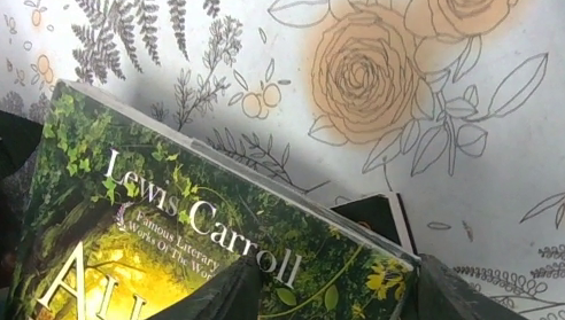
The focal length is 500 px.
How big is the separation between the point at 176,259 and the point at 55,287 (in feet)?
0.208

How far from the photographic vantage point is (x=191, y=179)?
16.3 cm

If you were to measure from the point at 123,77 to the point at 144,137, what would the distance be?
0.077m

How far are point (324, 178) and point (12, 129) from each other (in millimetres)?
172

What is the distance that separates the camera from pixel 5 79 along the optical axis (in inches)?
12.28

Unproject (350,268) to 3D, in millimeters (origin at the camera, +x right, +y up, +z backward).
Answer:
(19, -30, -134)

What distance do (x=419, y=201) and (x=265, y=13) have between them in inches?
3.44

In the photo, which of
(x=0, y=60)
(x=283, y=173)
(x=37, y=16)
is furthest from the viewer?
(x=0, y=60)

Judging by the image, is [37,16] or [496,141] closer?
[496,141]

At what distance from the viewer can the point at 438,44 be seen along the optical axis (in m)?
0.143

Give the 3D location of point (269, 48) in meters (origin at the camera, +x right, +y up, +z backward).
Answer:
(-0.004, 0.039, -0.184)

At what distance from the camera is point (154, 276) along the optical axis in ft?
0.564

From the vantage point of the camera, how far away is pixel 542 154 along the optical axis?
0.412 ft

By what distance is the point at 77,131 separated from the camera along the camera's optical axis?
0.623 ft

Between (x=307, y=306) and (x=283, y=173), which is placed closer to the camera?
(x=307, y=306)

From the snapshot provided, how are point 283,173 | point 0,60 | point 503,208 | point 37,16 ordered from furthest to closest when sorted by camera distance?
point 0,60, point 37,16, point 283,173, point 503,208

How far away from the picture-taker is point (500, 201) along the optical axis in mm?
133

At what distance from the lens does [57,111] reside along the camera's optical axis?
0.195 metres

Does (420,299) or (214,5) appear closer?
(420,299)

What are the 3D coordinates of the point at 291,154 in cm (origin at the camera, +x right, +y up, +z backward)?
(0.4, 0.2, -18.0)

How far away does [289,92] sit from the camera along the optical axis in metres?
0.179

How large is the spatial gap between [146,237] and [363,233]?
7.7cm

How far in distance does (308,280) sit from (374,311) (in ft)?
0.070
